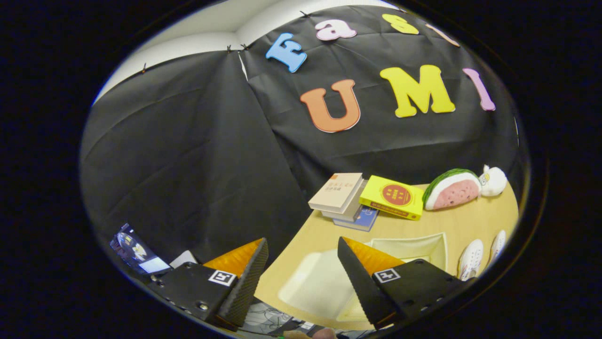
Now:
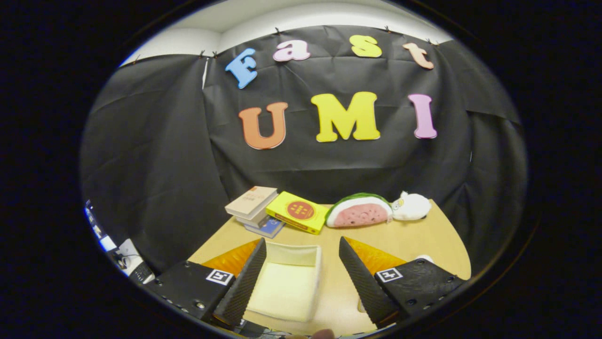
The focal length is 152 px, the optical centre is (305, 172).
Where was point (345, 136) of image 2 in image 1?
[424, 110]
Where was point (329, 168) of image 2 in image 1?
[414, 146]
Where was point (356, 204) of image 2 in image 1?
[455, 181]
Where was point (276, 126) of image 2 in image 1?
[348, 105]
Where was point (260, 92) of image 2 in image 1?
[318, 72]
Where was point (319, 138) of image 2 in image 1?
[398, 113]
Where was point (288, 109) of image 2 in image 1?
[356, 86]
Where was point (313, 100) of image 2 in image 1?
[382, 74]
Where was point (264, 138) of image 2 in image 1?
[336, 119]
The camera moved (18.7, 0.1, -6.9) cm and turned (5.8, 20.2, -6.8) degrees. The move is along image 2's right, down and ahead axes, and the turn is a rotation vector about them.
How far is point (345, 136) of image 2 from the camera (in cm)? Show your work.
In image 1: (424, 110)
Lens distortion: too large to triangulate
Depth by eye ~ 80.7 cm
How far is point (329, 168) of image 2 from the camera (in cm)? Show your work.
In image 1: (414, 146)
Lens distortion: too large to triangulate
Depth by eye ~ 87.0 cm
